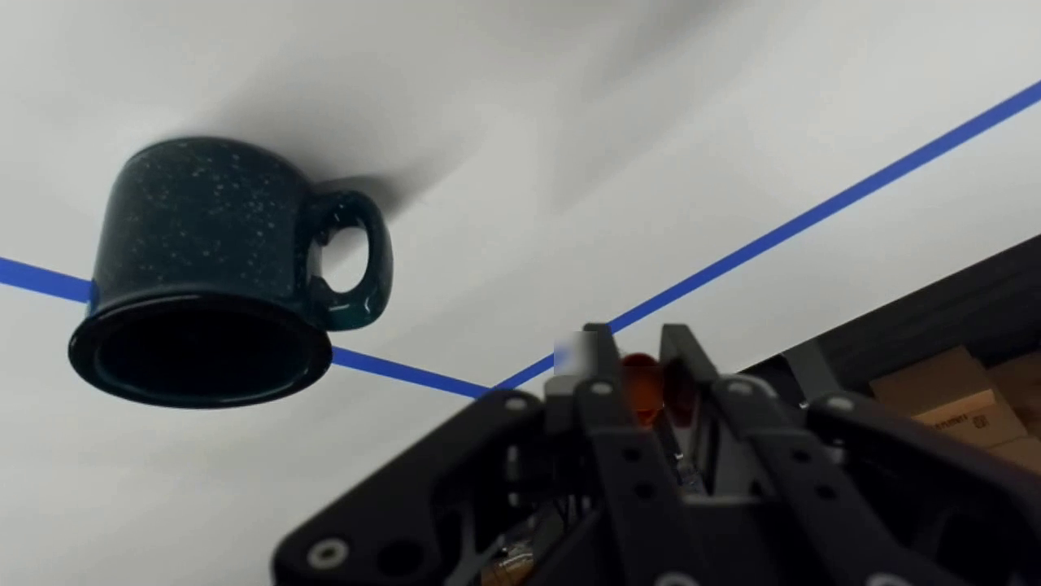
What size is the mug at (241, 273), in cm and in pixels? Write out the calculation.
Real size ≈ 13.2 cm
Edge pixels: (204, 407), (274, 155)
Size in the image = √((274 − 204)² + (407 − 155)²) = 262 px
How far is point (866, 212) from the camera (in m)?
0.46
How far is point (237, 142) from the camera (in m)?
0.29
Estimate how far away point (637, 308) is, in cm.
51.3
